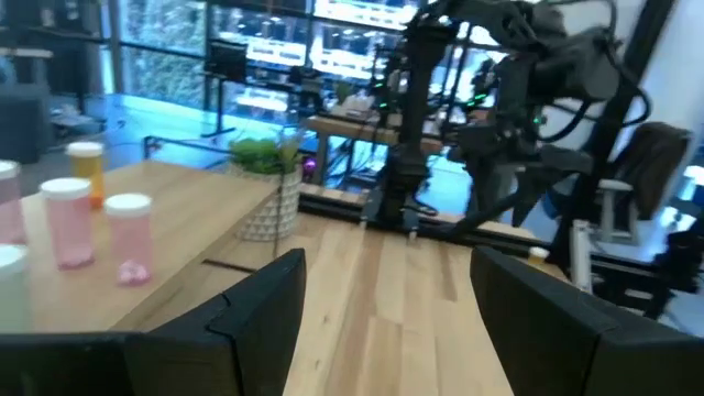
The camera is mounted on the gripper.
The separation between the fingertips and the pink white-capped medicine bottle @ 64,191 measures twenty-four centimetres.
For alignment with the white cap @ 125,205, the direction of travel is left.
